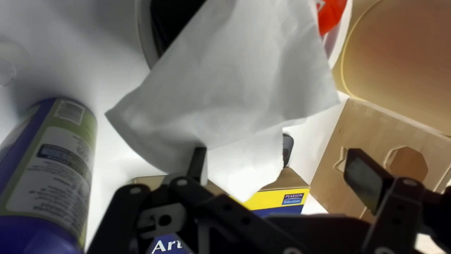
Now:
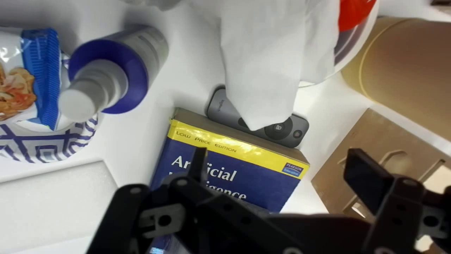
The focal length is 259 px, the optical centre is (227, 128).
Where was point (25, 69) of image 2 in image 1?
out of view
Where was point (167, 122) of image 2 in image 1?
hidden
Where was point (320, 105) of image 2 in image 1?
hidden
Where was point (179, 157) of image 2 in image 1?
[158, 242]
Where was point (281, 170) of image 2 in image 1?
[281, 204]
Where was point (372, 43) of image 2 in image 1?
[349, 38]
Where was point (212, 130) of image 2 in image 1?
hidden
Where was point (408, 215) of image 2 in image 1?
on the gripper
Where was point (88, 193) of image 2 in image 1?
out of view
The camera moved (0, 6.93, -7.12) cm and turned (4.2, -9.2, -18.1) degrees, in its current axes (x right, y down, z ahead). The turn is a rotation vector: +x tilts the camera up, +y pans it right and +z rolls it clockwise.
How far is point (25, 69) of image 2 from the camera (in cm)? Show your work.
Same point in image 1: out of view, so can't triangulate
Depth ≈ 23.9 cm
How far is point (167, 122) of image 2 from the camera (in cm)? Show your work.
Same point in image 1: hidden, so can't triangulate
Depth ≈ 33.9 cm
